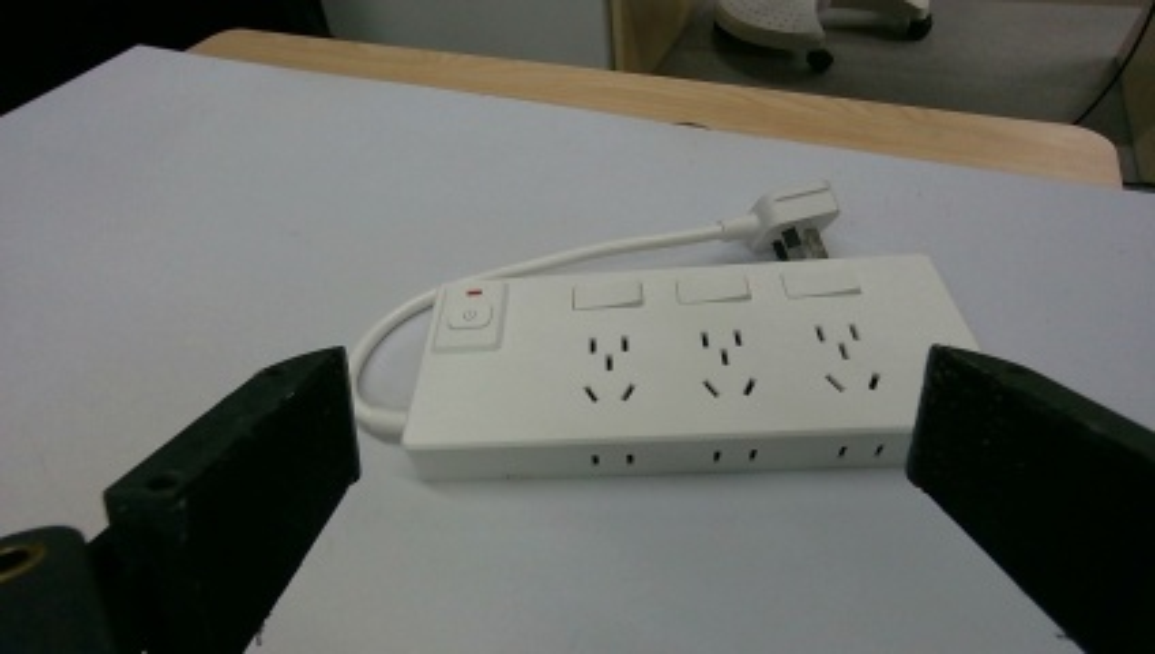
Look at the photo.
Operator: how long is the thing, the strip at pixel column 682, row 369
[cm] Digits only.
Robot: 25.3
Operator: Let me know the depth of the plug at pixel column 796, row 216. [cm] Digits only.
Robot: 26.4
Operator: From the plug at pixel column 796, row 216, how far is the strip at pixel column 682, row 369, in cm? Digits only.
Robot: 9.7
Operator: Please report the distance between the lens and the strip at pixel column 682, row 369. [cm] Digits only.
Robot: 22.2
